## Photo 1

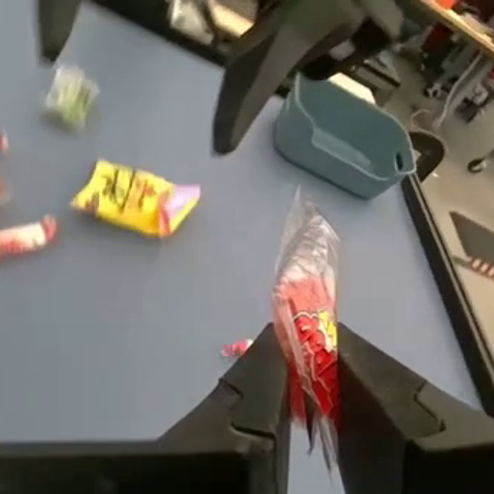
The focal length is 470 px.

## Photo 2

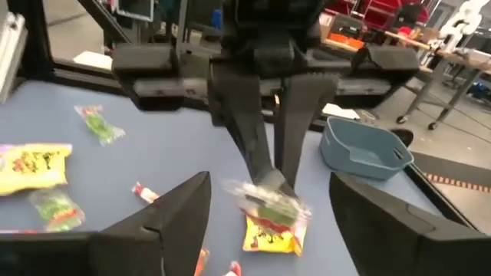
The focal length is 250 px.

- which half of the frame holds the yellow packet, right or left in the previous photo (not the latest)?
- left
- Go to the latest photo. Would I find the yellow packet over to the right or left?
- left
